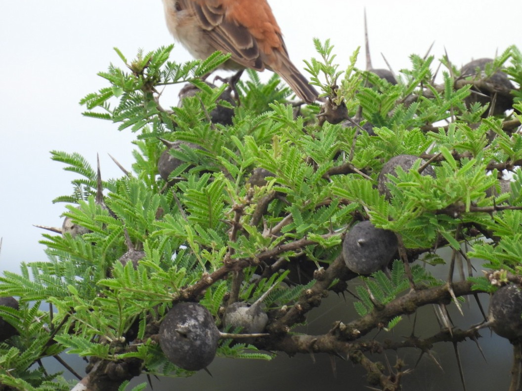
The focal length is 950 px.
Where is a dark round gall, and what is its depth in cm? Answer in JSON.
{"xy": [189, 335], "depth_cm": 52.9}
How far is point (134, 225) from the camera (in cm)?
58.6
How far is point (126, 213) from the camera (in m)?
0.59
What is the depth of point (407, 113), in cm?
64.0
